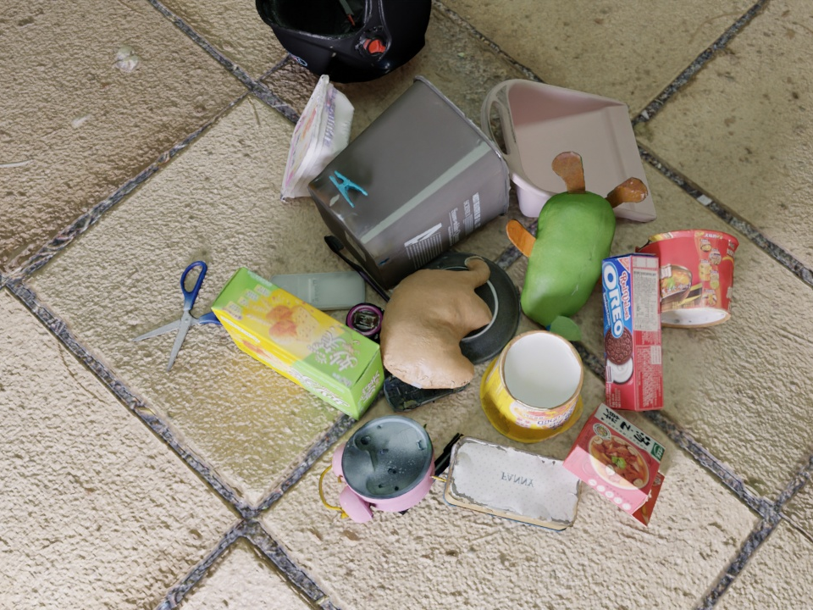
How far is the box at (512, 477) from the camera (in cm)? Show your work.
Edge pixels: (449, 467), (579, 499)
Physical span across the view ≈ 16.9 cm
Span in pixels = √((579 − 449)² + (499 − 467)²) = 134 px
Focal length ≈ 780 px
Distance = focal length × physical span ÷ span in pixels = 780 × 16.9 ÷ 134 = 98.4 cm
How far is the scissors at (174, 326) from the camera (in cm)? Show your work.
Edge pixels: (203, 261), (134, 342)
Physical span across the view ≈ 15.0 cm
Span in pixels = √((203 − 134)² + (342 − 261)²) = 106 px
Distance = focal length × physical span ÷ span in pixels = 780 × 15.0 ÷ 106 = 110.4 cm
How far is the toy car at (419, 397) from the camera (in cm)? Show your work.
Edge pixels: (385, 378), (462, 390)
Physical span across the view ≈ 10.5 cm
Span in pixels = √((462 − 385)² + (390 − 378)²) = 78 px
Distance = focal length × physical span ÷ span in pixels = 780 × 10.5 ÷ 78 = 105.0 cm
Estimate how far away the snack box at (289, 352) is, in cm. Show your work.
Edge pixels: (219, 294), (380, 389)
Physical span across the view ≈ 24.3 cm
Span in pixels = √((380 − 219)² + (389 − 294)²) = 187 px
Distance = focal length × physical span ÷ span in pixels = 780 × 24.3 ÷ 187 = 101.4 cm
